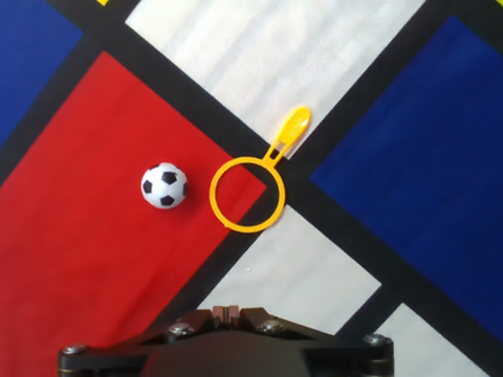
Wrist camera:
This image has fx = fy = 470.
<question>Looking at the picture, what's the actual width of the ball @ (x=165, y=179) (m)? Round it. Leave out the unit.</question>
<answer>0.03</answer>
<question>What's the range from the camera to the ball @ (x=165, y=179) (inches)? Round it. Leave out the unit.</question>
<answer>14</answer>
